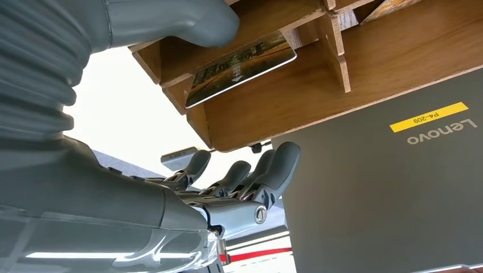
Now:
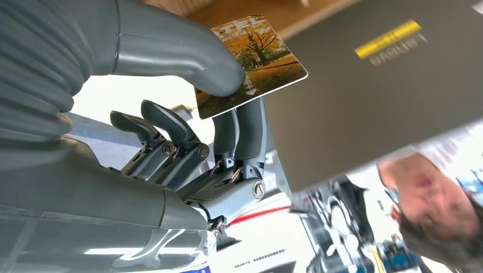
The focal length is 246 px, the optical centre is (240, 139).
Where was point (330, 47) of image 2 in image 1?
[360, 114]
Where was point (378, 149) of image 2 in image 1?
[411, 256]
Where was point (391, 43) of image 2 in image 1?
[431, 121]
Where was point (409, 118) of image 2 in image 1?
[454, 223]
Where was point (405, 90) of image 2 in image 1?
[448, 183]
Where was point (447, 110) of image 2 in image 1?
out of view
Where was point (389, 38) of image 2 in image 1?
[431, 117]
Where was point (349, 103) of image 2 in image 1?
[378, 186]
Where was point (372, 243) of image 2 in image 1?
out of view
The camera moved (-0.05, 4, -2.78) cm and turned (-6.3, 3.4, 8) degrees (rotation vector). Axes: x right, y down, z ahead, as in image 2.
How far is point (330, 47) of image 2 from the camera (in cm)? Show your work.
Match in image 1: (360, 114)
Lens distortion: small
With the camera's turn undone = (360, 114) rotated by (6.3, -3.4, -8) degrees = (338, 72)
Disparity in y = 72 - 47 = 25 px
Pixels from centre = 72 - 139 = -67 px
Depth = (focal length · move down - pixels from centre · move ahead) / disparity = (246 · 4 - (-67) · (-2.78)) / 25 = (984 - 186.26) / 25 = 797.74 / 25 = 31.9 cm
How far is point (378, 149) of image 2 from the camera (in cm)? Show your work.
Match in image 1: (411, 256)
Lens distortion: small
With the camera's turn undone = (411, 256) rotated by (6.3, -3.4, -8) degrees = (396, 199)
Disparity in y = 199 - 149 = 50 px
Pixels from centre = 199 - 139 = 60 px
Depth = (focal length · move down - pixels from centre · move ahead) / disparity = (246 · 4 - 60 · (-2.78)) / 50 = (984 - (-166.8)) / 50 = 1150.8 / 50 = 23.0 cm
